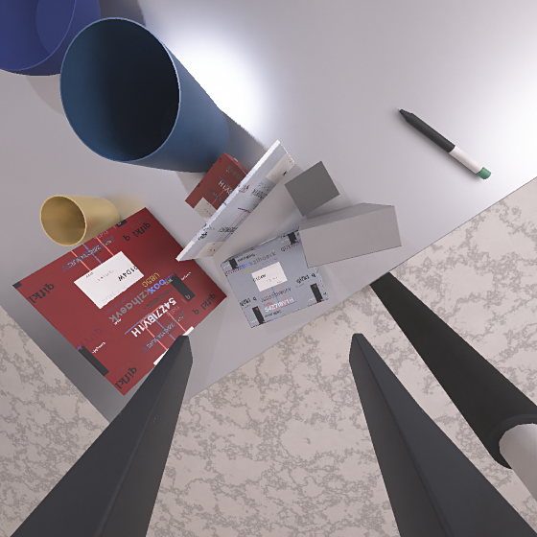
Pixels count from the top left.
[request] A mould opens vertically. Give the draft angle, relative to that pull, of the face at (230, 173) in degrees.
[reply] 90 deg
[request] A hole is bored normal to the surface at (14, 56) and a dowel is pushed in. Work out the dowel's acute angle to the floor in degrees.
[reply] 28 deg
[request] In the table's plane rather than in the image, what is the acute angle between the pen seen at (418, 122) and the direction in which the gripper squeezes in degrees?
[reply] 36 deg
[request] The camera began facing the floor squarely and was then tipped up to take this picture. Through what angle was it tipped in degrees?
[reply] 16 deg
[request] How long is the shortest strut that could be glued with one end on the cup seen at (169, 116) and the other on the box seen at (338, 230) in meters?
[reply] 0.119 m
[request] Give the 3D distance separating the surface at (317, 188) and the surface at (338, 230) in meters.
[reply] 0.088 m
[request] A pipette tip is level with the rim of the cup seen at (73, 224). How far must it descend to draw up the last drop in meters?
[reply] 0.057 m
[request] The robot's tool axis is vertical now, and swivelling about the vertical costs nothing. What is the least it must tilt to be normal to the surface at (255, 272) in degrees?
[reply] 0 deg
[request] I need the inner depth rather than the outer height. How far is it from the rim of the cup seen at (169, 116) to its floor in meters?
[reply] 0.145 m
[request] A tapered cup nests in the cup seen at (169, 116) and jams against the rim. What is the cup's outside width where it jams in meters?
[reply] 0.093 m
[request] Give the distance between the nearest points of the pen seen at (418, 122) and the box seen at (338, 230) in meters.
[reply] 0.094 m
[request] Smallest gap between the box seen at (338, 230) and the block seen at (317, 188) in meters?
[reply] 0.006 m
